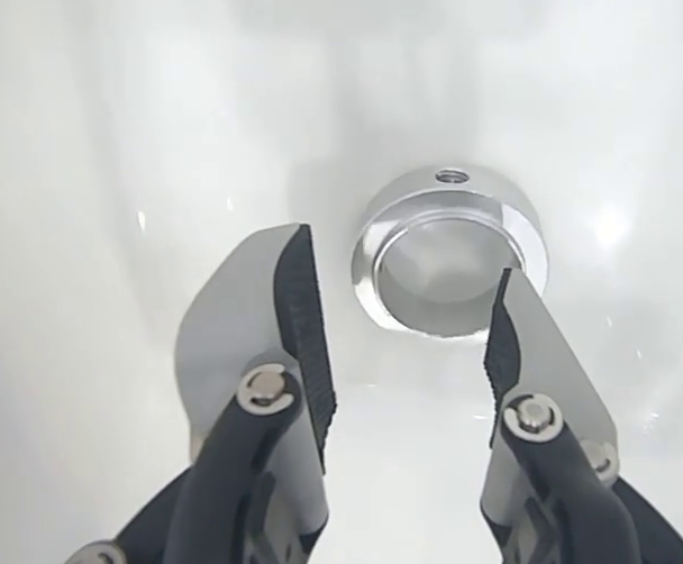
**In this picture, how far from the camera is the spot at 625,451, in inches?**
I'd say 7.1 inches.

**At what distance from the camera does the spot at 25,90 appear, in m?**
Roughly 0.136 metres.

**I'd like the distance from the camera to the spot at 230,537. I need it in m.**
Maybe 0.071 metres.

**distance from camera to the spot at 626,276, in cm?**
It's 14.0 centimetres away.

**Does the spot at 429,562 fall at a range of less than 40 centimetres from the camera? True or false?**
True.

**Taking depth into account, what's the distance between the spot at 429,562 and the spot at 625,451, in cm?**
Around 10.6 centimetres.

